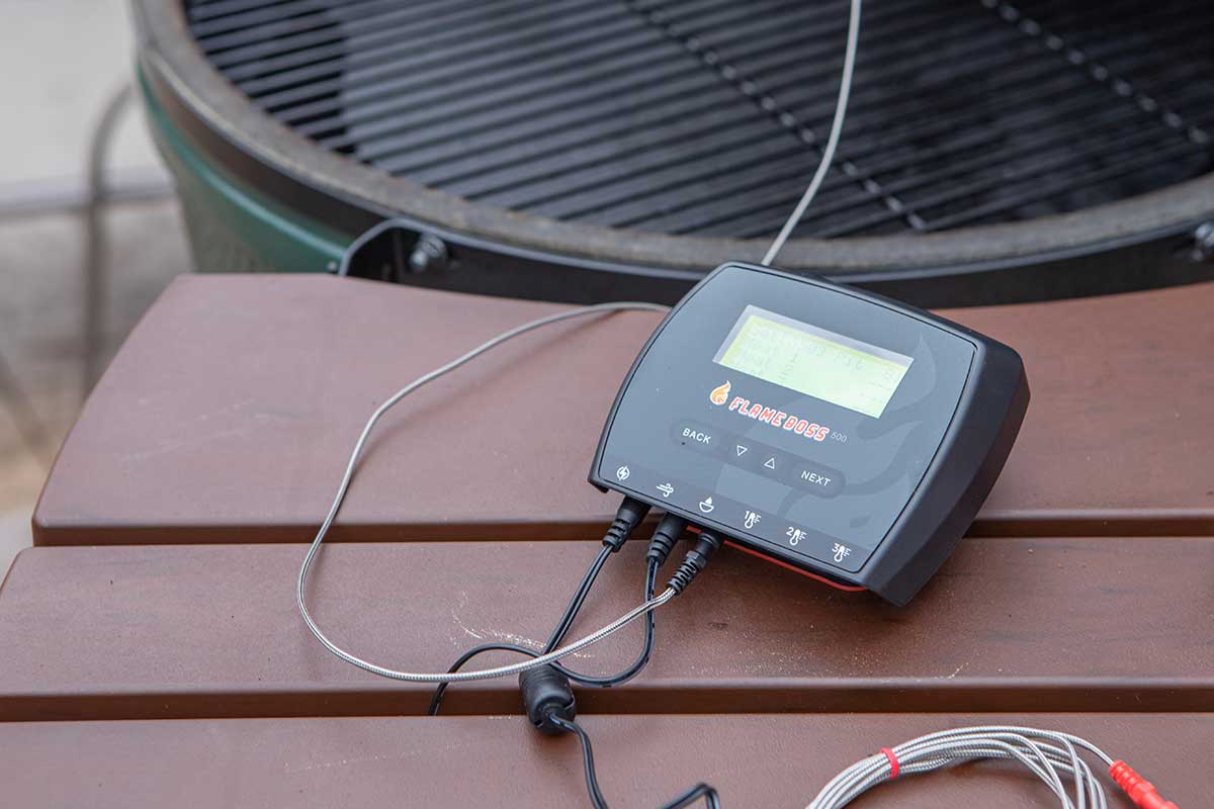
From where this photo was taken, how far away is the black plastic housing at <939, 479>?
25.0 in
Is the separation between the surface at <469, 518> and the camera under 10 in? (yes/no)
No
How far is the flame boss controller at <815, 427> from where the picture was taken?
25.8 in
